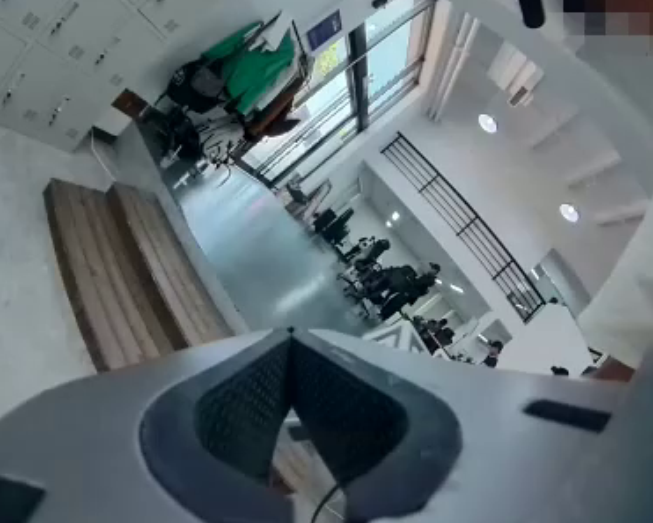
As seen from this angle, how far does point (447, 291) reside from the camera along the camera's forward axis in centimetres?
761.3

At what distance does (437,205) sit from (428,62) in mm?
3935

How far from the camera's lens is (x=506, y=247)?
707.9 centimetres

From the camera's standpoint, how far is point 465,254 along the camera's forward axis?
732.7cm

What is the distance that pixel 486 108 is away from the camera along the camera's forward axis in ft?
20.724

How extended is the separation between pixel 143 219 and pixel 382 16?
15.540 feet

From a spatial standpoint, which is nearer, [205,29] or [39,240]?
[39,240]

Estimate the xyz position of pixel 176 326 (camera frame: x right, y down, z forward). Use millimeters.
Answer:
(-683, 333, 1137)

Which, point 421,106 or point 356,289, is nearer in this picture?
point 356,289

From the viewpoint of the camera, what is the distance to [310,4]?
1867 millimetres

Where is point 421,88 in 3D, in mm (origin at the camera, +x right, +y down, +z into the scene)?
(2974, -4867, 6605)

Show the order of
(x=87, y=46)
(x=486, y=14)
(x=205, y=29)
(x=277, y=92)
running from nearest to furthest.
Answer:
(x=87, y=46)
(x=486, y=14)
(x=205, y=29)
(x=277, y=92)

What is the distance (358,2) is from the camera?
220.9 centimetres

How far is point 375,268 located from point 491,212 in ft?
14.235

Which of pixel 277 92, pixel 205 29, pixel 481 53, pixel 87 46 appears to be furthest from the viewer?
pixel 481 53

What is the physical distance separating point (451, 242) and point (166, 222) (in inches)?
293.52

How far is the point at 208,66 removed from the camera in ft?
5.068

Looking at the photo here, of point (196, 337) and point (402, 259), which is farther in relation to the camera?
point (402, 259)

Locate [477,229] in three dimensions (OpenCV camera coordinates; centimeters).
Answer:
(435.5, -75.5, 727.2)

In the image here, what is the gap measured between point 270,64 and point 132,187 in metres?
1.566

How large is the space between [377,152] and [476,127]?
3171mm

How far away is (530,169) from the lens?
671.2cm

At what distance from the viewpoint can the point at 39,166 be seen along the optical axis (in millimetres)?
902
